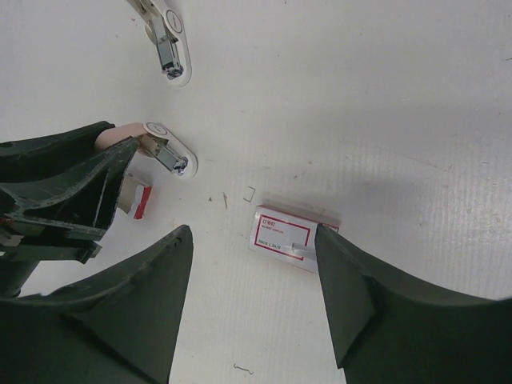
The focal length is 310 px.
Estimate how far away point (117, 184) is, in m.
0.25
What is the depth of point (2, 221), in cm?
16.3
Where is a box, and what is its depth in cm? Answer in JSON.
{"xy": [283, 235], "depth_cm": 24.9}
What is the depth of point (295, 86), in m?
0.25
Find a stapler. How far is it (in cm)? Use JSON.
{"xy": [164, 27], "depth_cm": 28.1}
